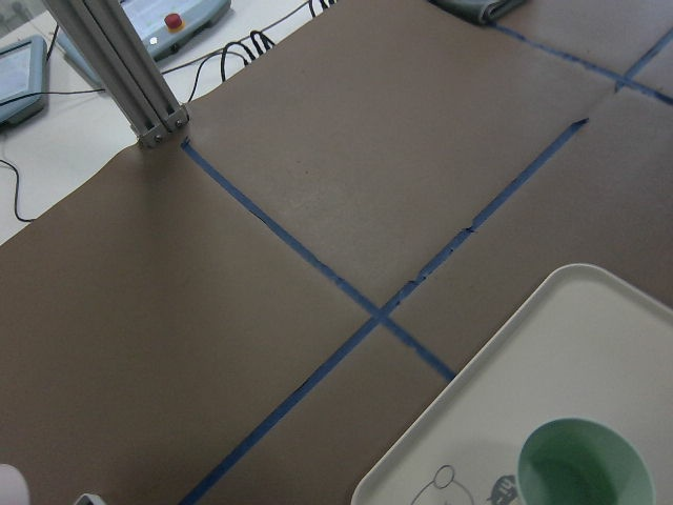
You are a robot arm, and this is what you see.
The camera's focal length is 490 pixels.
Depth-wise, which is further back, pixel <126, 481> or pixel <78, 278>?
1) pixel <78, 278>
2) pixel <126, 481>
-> 1
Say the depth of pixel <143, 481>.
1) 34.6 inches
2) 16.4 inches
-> 2
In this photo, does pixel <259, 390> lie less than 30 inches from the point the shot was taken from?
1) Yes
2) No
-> 1
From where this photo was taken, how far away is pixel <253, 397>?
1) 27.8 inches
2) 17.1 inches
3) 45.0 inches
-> 2
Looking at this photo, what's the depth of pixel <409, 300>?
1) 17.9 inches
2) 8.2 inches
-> 1
